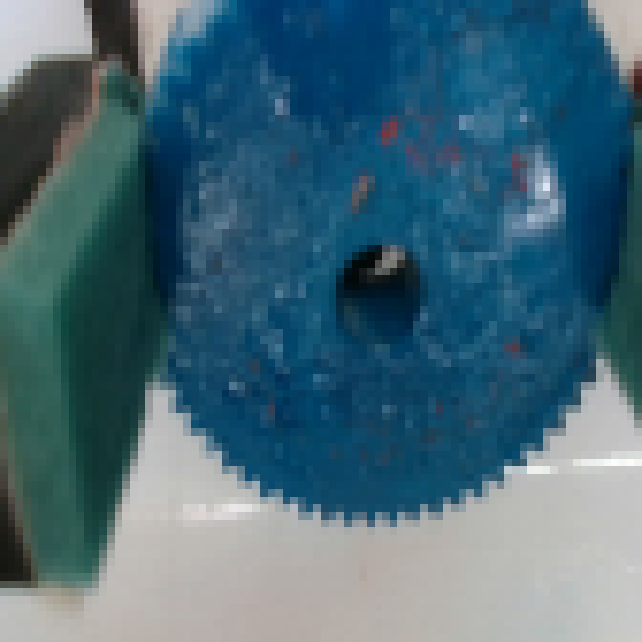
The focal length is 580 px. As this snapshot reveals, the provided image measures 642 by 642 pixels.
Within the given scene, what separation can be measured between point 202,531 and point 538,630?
296 millimetres

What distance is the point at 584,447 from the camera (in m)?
0.41

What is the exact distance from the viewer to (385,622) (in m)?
0.43

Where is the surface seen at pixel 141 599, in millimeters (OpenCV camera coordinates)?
(-150, 228, 432)

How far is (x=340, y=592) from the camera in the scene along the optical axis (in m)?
0.42

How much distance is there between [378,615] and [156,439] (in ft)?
0.73

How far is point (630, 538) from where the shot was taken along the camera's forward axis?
42.1 centimetres

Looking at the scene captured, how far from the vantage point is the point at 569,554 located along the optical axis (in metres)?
0.42

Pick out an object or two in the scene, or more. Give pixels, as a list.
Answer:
- blue gear (363, 271)

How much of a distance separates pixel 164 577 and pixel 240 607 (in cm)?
6.6

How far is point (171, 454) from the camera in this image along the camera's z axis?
1.324ft

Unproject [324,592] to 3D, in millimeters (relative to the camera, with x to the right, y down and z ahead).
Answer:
(0, 211, 423)

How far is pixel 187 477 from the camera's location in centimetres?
40.7

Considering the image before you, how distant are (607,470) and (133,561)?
1.236 feet

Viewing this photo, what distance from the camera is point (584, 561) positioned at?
42.3 cm
